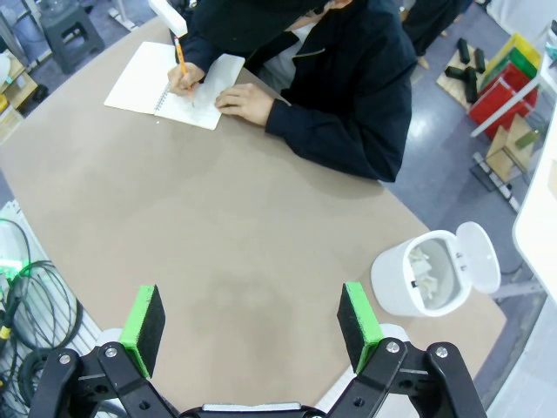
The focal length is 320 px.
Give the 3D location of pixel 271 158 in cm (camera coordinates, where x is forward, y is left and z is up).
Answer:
(62.4, 1.6, 11.8)

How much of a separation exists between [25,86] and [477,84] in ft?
10.315

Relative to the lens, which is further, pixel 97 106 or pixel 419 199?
pixel 419 199

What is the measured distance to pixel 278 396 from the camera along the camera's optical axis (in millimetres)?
508

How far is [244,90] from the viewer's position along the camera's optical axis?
0.595 m

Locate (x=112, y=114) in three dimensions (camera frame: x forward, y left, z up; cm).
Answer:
(61.5, 37.2, 23.0)

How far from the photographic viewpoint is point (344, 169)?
611 millimetres

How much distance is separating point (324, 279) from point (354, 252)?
80 mm

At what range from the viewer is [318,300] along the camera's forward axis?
0.562 metres

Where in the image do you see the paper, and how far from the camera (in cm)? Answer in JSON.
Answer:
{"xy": [426, 265], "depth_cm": 53.3}

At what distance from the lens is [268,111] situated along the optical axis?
0.602 m

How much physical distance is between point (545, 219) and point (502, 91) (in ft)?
4.246

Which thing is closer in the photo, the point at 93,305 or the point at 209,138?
the point at 93,305

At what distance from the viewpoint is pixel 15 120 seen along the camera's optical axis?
1395 mm

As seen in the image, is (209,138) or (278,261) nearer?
(278,261)

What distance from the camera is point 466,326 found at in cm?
57.6

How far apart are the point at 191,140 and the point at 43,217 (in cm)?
36.6

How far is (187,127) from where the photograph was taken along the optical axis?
624 mm
